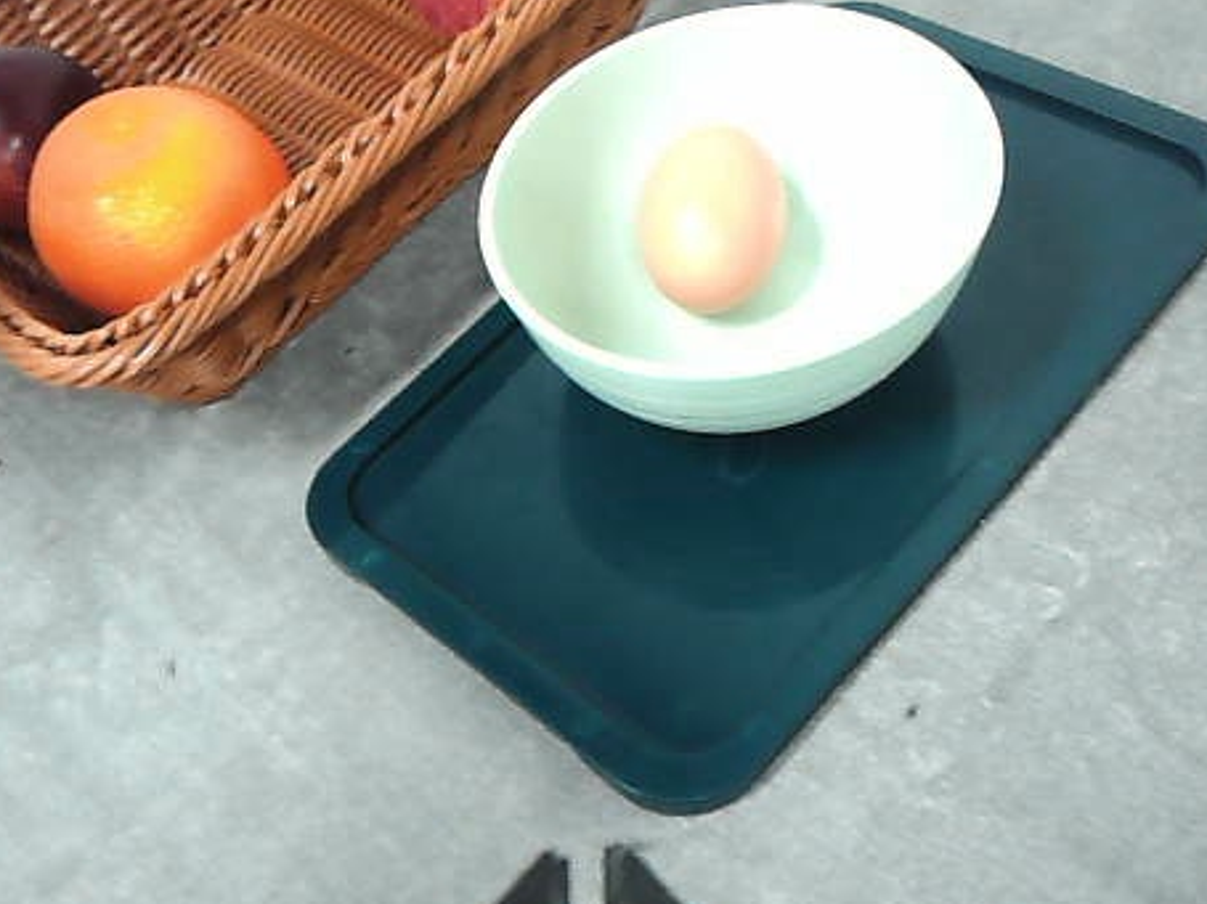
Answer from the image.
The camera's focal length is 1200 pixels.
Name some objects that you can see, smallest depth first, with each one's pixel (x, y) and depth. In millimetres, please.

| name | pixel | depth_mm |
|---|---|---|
| brown egg | [712, 216] | 339 |
| light green bowl | [889, 152] | 339 |
| orange fruit | [136, 186] | 345 |

